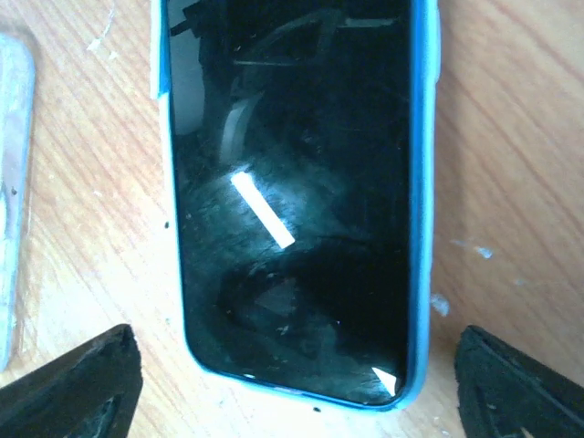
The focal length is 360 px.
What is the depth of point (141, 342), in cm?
13.6
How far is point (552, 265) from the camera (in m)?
0.09
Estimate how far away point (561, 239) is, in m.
0.09
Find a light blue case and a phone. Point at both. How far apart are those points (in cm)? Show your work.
Light blue case: at (422, 250), depth ≈ 8.7 cm
Phone: at (297, 105), depth ≈ 9.2 cm
Offset across the image ≈ 4.8 cm
Depth offset = 9.2 - 8.7 = 0.5 cm
Total distance = √(offset across the image² + depth offset²) = √(4.8² + 0.5²) = 4.8 cm
